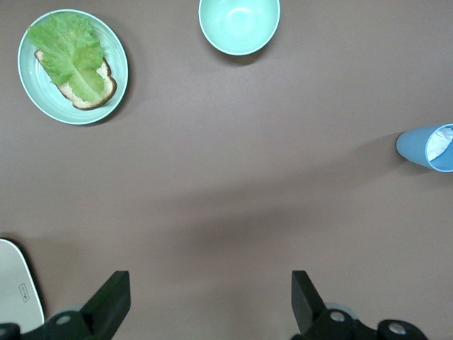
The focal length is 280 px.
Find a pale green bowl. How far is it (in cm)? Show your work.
Pixel: (238, 26)
Opposite edges: (201, 27), (277, 27)
Apparent size = 277 − 201 = 76 px
Real size ≈ 12.7 cm
Depth = focal length × real size / apparent size = 280 × 12.7 / 76 = 46.8 cm
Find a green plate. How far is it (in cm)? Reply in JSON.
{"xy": [41, 91], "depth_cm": 51.2}
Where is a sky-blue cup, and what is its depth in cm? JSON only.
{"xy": [413, 141], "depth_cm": 48.5}
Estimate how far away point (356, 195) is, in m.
0.556
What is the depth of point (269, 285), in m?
0.591
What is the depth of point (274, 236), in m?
0.572
